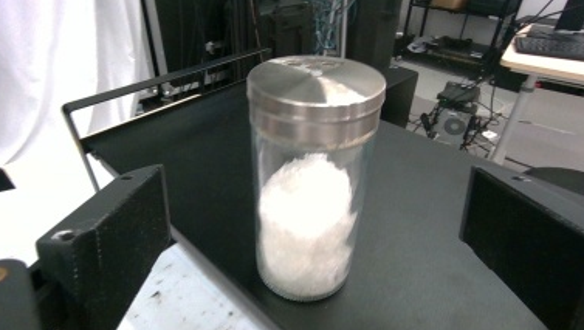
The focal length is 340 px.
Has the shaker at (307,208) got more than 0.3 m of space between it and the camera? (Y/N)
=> N.
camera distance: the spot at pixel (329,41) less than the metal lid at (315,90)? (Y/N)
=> N.
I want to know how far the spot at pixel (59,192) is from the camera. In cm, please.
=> I'd estimate 43.0 cm.
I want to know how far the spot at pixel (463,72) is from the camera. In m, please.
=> It's roughly 2.654 m from the lens.
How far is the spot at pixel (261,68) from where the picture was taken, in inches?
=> Its depth is about 4.9 in.
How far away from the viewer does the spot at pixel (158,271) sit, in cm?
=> Somewhere near 33.9 cm.
